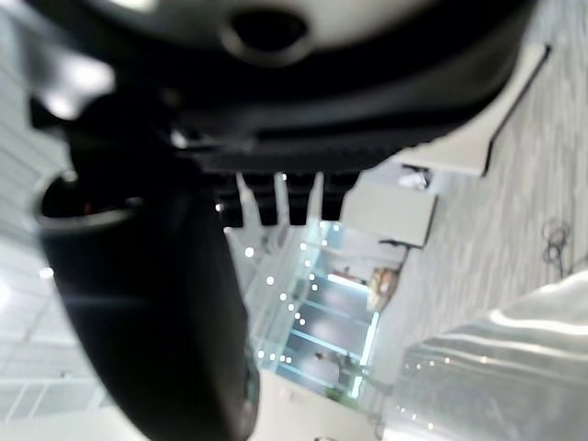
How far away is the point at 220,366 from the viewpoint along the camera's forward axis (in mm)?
74

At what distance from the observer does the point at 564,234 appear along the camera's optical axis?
40.64 inches

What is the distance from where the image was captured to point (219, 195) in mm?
107

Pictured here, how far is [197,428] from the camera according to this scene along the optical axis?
0.075m

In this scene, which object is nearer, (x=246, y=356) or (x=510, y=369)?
(x=246, y=356)

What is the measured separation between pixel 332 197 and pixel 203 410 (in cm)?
9.4

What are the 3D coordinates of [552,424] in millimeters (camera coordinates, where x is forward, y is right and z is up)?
(197, 190, -143)

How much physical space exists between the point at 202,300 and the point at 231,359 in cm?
2.5

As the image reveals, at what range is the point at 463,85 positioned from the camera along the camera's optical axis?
4.9cm

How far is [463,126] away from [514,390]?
12.55 inches

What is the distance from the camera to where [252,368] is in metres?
0.098

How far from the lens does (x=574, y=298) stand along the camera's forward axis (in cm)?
21.9

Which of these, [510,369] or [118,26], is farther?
[510,369]

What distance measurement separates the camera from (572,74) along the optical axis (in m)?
1.056

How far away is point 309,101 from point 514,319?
1.172ft

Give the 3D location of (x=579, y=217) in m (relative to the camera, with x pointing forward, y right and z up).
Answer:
(0.993, 1.039, 0.045)

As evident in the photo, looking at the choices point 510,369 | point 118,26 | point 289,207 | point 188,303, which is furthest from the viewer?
point 510,369

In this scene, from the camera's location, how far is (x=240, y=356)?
8.6 cm

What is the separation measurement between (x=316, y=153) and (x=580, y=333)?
0.883 ft

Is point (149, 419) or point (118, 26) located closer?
point (118, 26)

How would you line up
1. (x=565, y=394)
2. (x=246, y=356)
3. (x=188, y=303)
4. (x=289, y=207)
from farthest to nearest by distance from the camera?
(x=565, y=394), (x=289, y=207), (x=246, y=356), (x=188, y=303)

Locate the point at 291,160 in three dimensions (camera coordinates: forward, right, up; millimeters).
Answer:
(71, -1, 18)
